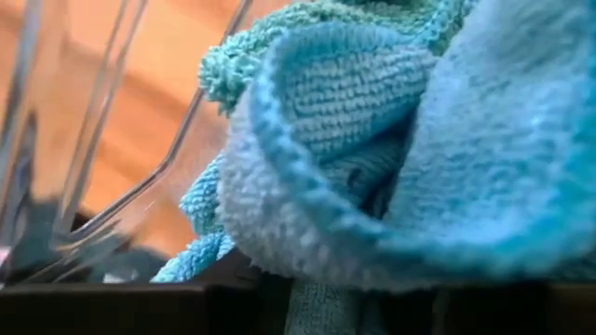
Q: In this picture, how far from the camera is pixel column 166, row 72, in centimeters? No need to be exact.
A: 14
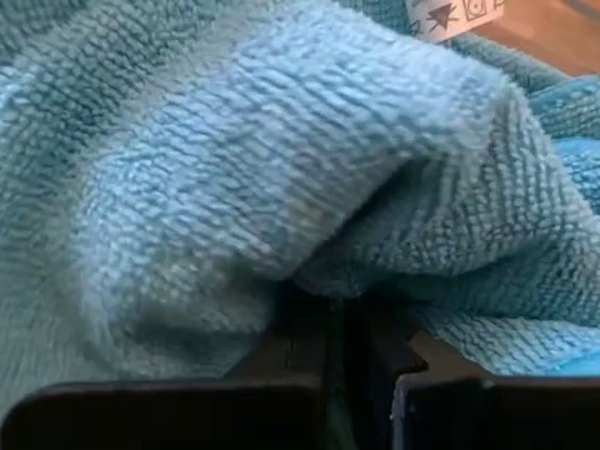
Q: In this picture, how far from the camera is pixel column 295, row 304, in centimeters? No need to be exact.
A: 9
